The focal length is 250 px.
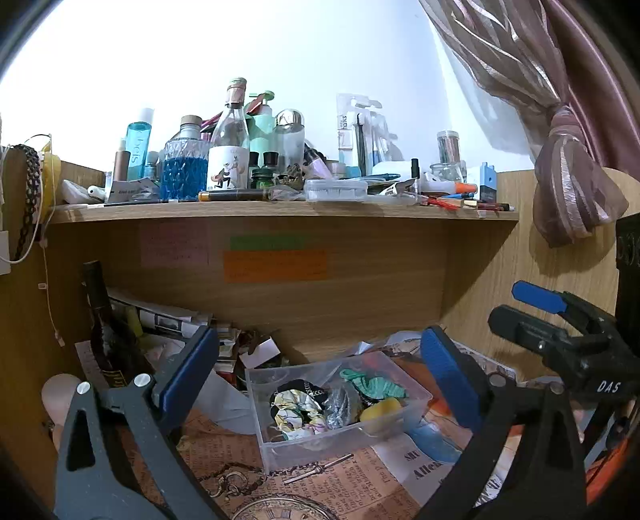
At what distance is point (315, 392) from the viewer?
0.33 meters

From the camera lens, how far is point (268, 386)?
0.40 meters

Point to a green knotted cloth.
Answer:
[374, 384]

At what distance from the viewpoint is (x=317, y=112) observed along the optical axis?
45.9 cm

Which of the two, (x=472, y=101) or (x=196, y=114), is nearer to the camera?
(x=196, y=114)

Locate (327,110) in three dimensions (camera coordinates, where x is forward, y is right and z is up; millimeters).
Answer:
(463, 15, 322)

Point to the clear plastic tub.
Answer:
(338, 434)

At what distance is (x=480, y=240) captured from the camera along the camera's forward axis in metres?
0.46

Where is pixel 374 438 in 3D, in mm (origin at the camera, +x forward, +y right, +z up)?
(282, 79, -259)

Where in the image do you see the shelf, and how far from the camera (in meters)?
(280, 210), 0.246 meters

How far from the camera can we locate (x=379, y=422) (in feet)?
0.89

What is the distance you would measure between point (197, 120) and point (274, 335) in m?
0.42

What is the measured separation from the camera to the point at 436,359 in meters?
0.09

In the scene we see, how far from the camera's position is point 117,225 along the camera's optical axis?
370 millimetres

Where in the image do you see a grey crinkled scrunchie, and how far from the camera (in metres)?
(340,406), 0.286 metres

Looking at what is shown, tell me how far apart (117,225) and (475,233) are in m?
0.77

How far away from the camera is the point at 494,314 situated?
121 mm

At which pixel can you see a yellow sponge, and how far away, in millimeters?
[380, 410], 306 millimeters

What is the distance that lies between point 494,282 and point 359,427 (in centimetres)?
39.3

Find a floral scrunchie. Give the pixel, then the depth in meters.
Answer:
(298,412), 0.278 meters

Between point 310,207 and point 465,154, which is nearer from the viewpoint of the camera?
point 310,207

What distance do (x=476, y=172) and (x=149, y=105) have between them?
2.309ft

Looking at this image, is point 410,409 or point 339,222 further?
point 339,222
